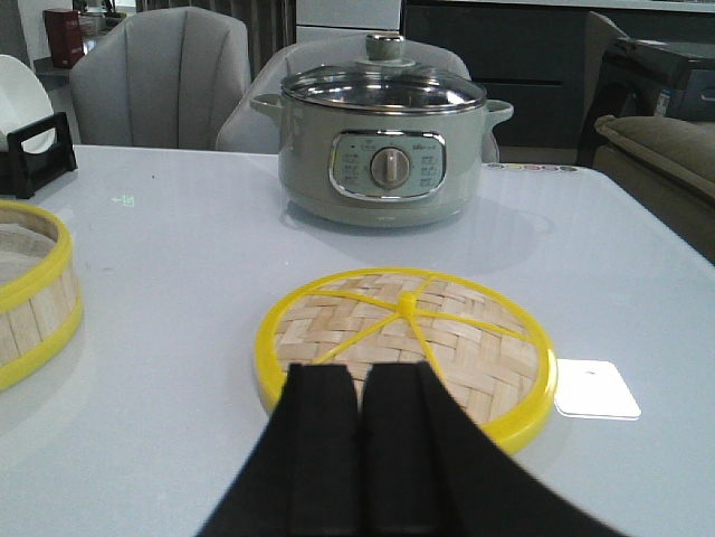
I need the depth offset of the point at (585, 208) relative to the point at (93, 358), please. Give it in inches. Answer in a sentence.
The distance from the camera to the point at (585, 208) exceeds that to the point at (93, 358) by 12.5 inches.
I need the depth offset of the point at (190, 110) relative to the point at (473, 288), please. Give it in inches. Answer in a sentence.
The distance from the camera to the point at (190, 110) exceeds that to the point at (473, 288) by 40.2 inches.
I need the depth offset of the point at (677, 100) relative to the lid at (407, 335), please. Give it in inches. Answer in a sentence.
The distance from the camera to the point at (677, 100) exceeds that to the lid at (407, 335) by 50.8 inches.
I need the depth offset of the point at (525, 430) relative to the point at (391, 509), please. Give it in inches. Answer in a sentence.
The distance from the camera to the point at (525, 430) exceeds that to the point at (391, 509) by 10.1 inches.
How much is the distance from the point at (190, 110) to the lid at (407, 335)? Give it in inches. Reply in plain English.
Straight-line distance, the point at (190, 110) to the lid at (407, 335): 51.0 inches.
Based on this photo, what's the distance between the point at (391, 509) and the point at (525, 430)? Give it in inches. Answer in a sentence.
A straight line from the point at (391, 509) to the point at (525, 430) would be 11.2 inches long.
